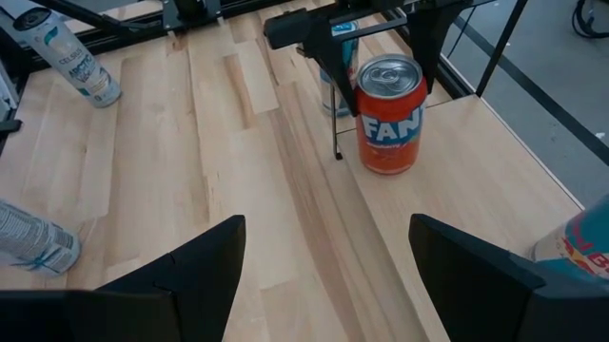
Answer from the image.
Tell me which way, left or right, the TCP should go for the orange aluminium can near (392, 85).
right

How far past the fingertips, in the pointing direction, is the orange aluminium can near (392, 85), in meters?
around 0.173 m

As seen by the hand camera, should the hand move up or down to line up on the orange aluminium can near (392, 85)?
up

